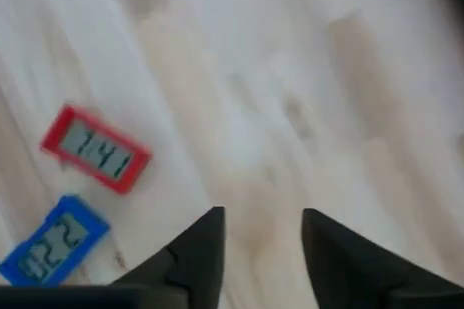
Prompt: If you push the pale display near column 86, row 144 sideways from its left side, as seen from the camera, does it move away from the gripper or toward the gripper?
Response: Toward the gripper

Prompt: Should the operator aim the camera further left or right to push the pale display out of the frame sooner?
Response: Right

